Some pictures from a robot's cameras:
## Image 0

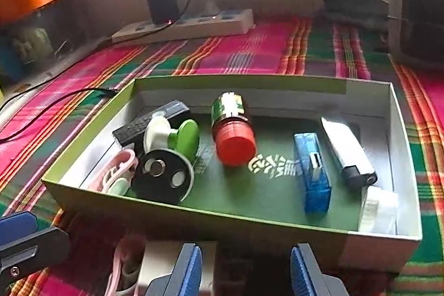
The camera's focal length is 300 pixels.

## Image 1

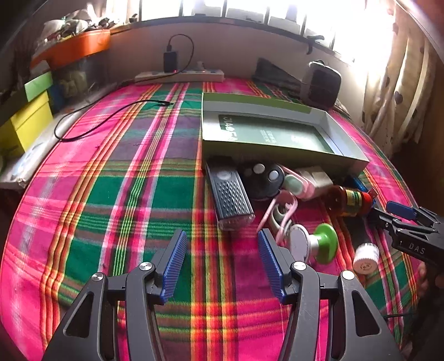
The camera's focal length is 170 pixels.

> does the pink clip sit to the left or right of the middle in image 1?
Right
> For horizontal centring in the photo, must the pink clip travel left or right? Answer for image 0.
Right
